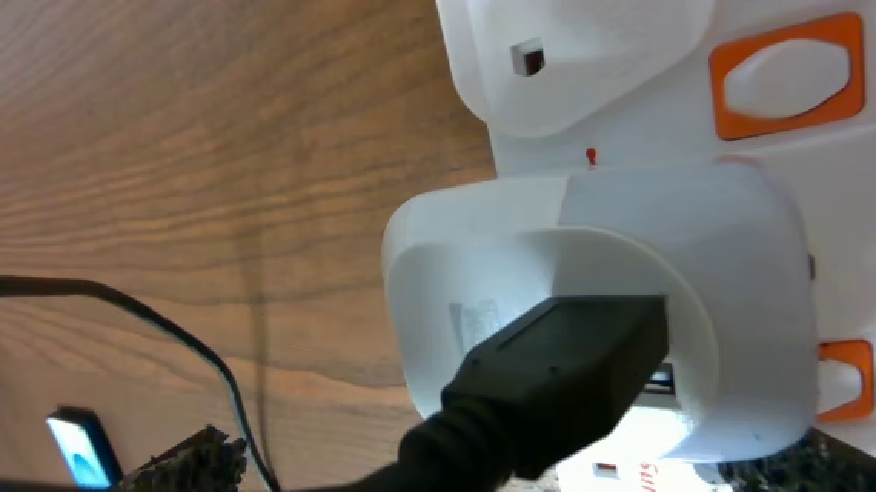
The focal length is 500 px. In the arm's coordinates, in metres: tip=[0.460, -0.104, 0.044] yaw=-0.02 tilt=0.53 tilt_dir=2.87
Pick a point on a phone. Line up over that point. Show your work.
Phone: pixel (71, 422)
Spot straight below the gripper: (556, 345)
Error right in the image ≈ -0.347 m
Error up in the image ≈ -0.144 m
Image right, in the arm's axes = (cos(yaw), sin(yaw)) = (cos(-0.02), sin(-0.02)) = (1.000, -0.020)
Image up, in the arm's axes = (-sin(yaw), cos(yaw)) = (0.020, 1.000)
Move = error right * image right + error up * image up = -0.347 * (1.000, -0.020) + (-0.144) * (0.020, 1.000) = (-0.350, -0.137) m
Goal = tip + move = (0.460, -0.104) + (-0.350, -0.137) = (0.110, -0.241) m
Length of the move = sqrt((-0.350)^2 + (-0.137)^2) = 0.376 m
Lined up already (within 0.02 m)? 0.376 >= 0.02, so no
